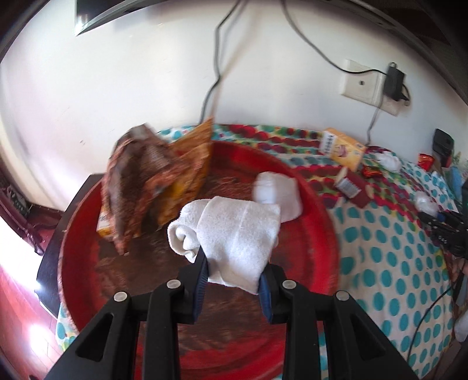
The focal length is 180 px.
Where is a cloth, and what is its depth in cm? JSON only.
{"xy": [236, 232], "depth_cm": 10.9}
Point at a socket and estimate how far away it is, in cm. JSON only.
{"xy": [363, 87], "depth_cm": 23.9}
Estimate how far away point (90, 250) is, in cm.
18.1
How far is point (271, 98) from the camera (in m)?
0.315
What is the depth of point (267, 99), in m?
0.317
